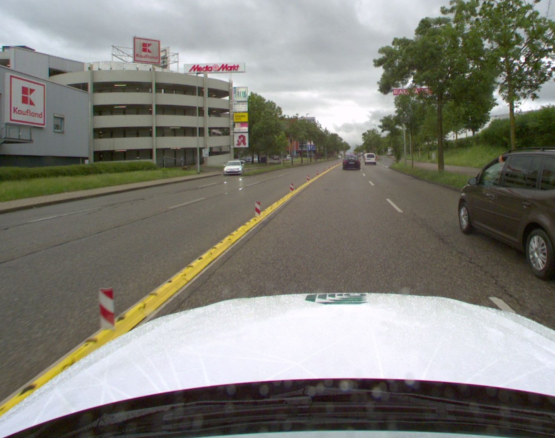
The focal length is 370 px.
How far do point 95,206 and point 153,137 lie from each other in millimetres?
37112

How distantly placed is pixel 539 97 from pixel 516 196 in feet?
36.9

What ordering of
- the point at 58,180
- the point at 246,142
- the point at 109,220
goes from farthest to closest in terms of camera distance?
the point at 246,142, the point at 58,180, the point at 109,220

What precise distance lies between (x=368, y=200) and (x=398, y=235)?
18.0 ft

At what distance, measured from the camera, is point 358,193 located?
47.4ft

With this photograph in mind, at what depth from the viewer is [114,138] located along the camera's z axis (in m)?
49.4

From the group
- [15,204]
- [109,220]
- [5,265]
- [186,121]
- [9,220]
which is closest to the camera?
[5,265]

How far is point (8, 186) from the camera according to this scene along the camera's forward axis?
20767 millimetres

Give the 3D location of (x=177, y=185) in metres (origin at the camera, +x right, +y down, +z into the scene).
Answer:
(-6.42, -2.37, 25.98)

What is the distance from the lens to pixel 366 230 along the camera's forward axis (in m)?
7.38

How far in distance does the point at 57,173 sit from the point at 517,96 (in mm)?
27011

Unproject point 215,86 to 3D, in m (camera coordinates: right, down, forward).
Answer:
(-9.01, -19.83, 55.57)

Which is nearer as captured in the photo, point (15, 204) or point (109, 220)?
point (109, 220)

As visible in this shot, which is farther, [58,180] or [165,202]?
[58,180]

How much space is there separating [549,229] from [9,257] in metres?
8.25

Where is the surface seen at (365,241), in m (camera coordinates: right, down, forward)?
(1.59, 0.38, 6.54)

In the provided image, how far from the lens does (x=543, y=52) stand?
10.3 metres

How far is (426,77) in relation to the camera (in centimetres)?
1684

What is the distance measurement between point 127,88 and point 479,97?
47.1 m

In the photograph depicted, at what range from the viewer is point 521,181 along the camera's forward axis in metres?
4.77

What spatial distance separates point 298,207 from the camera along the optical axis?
11.0 meters

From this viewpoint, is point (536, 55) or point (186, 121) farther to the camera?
point (186, 121)

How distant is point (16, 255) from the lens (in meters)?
7.42
